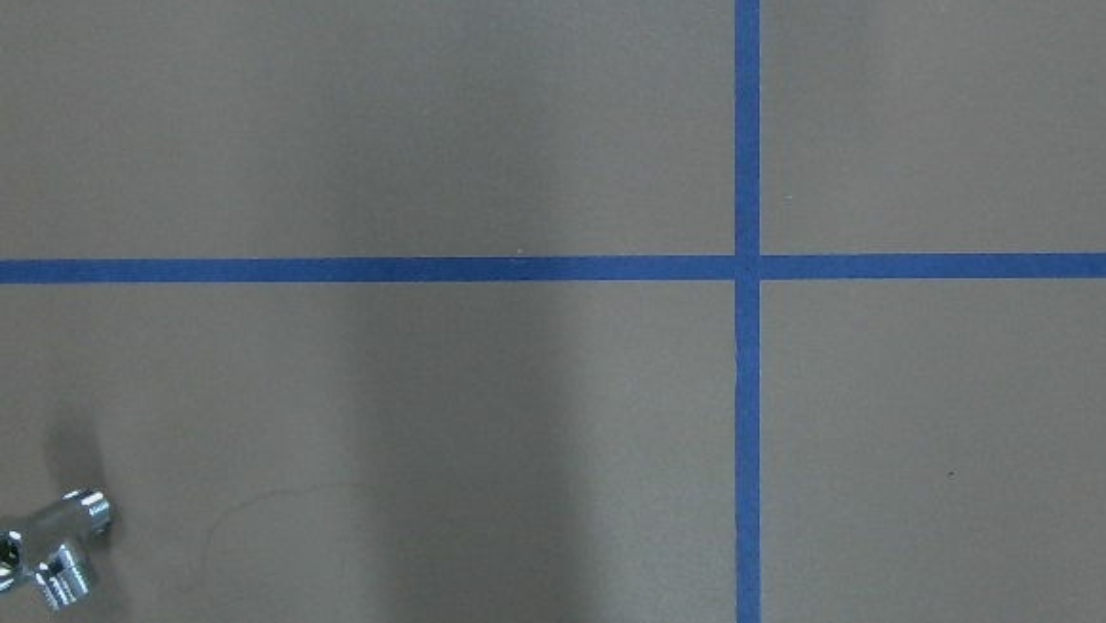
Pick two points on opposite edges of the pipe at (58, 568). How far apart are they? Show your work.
True span ~ 4.3 cm
Opposite edges: (58, 498), (58, 610)
Span in the image = 610 - 498 = 112 px
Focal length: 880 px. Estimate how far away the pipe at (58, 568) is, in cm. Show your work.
Depth = focal length * true span / span in the image = 880 * 4.3 / 112 = 33.8 cm
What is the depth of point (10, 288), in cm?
37.0
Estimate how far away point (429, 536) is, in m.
0.37
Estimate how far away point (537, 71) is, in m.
0.36
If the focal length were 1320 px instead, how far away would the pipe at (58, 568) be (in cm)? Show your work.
Depth = focal length * true span / span in the image = 1320 * 4.3 / 112 = 50.7 cm
